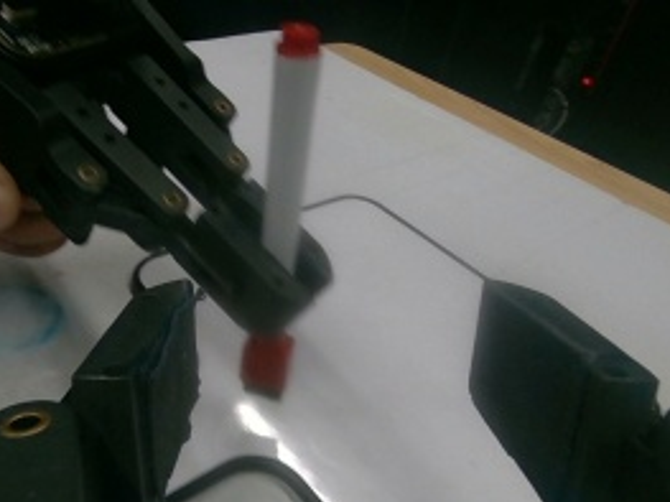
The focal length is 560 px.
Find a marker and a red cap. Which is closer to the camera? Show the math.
Marker: at (289, 154), depth ≈ 14.3 cm
Red cap: at (266, 365), depth ≈ 18.1 cm
Depths: 14.3 < 18.1
Answer: marker
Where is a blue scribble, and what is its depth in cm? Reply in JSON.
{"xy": [1, 317], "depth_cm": 23.7}
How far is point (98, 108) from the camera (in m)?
0.152
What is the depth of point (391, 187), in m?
0.365
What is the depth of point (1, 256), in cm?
26.7
